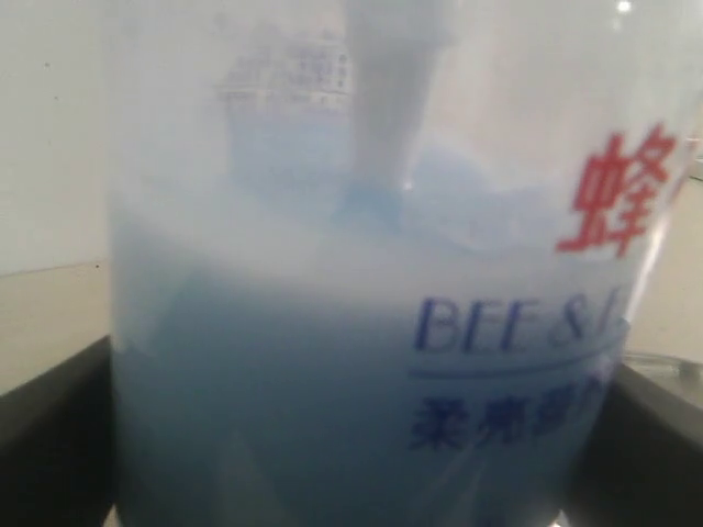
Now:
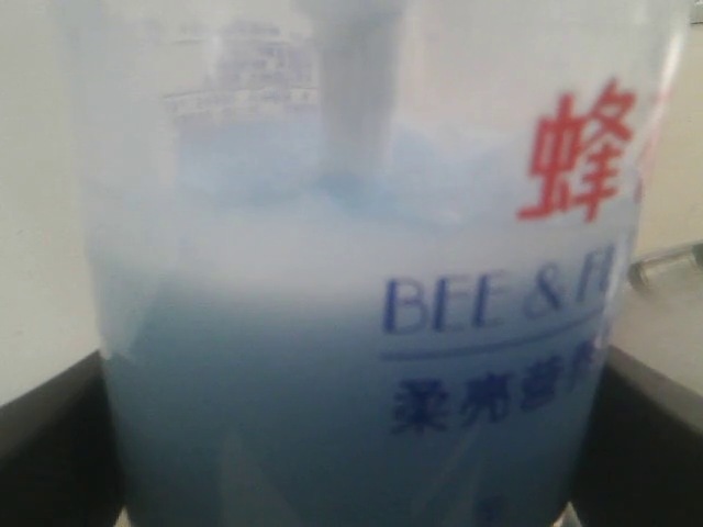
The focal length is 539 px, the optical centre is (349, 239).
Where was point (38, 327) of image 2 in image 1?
[34, 214]
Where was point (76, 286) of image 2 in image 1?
[87, 188]
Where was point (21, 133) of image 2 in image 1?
[102, 23]
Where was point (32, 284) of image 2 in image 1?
[47, 171]
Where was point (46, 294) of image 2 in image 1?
[56, 185]
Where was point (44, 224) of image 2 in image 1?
[84, 118]
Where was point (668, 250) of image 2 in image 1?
[648, 356]
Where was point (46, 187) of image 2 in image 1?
[102, 83]
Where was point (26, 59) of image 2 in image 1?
out of view
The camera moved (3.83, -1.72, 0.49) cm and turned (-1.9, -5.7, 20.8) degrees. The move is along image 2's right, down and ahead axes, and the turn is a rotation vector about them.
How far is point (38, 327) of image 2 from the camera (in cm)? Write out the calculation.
In image 1: (34, 214)
Lens distortion: small
Corrected for the turn = (34, 214) rotated by (1.9, 5.7, -20.8) degrees = (109, 297)
Parallax in x = 109 - 38 = 71 px
Pixels from centre = 109 - 349 = -240 px
Depth = (focal length * move right - pixels from centre * move ahead) / parallax = (539 * 3.83 - (-240) * 0.49) / 71 = (2064.37 - (-117.6)) / 71 = 2181.97 / 71 = 30.7 cm
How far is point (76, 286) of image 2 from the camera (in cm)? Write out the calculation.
In image 1: (87, 188)
Lens distortion: small
Corrected for the turn = (87, 188) rotated by (1.9, 5.7, -20.8) degrees = (145, 256)
Parallax in x = 145 - 76 = 69 px
Pixels from centre = 145 - 349 = -204 px
Depth = (focal length * move right - pixels from centre * move ahead) / parallax = (539 * 3.83 - (-204) * 0.49) / 69 = (2064.37 - (-99.96)) / 69 = 2164.33 / 69 = 31.4 cm
